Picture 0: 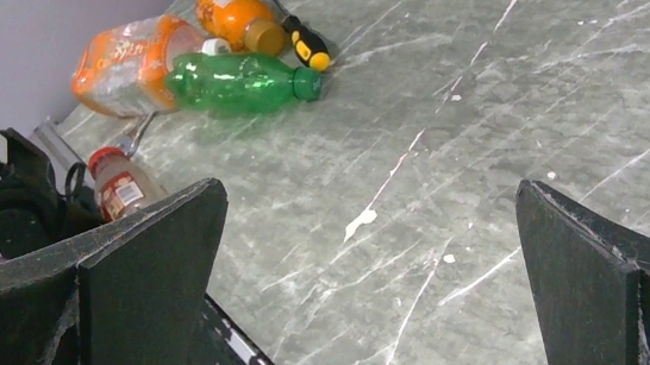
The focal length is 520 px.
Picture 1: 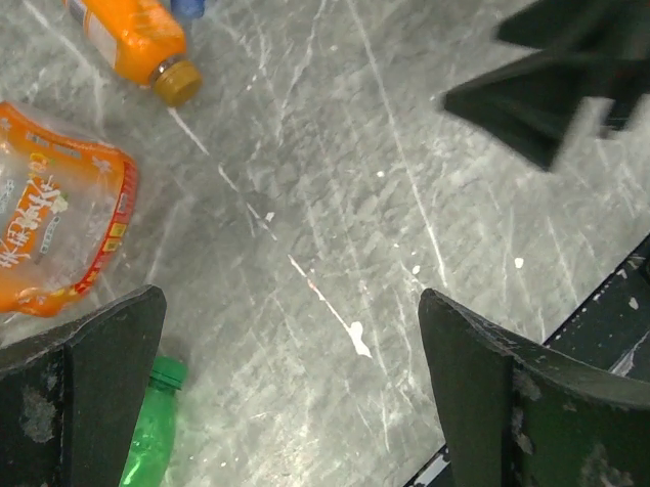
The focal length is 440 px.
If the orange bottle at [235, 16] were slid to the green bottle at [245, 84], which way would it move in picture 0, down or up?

Down.

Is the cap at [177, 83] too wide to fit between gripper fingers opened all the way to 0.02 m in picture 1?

Yes.

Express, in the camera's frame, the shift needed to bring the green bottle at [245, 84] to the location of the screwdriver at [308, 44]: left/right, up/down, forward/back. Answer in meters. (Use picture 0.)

Right by 0.060 m / up by 0.041 m / forward by 0.014 m.

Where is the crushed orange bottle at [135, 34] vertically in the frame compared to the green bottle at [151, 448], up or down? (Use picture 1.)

Up.

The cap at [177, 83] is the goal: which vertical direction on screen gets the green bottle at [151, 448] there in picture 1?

Up.

